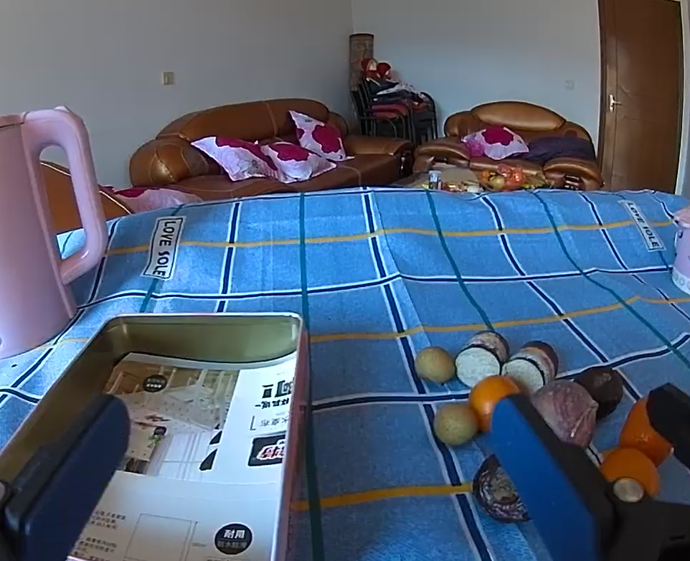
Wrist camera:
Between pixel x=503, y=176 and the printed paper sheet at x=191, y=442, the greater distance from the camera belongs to pixel x=503, y=176.
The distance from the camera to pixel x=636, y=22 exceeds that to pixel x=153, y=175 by 69 cm.
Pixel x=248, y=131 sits 279 cm from the camera.
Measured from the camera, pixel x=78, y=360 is 24 cm away.
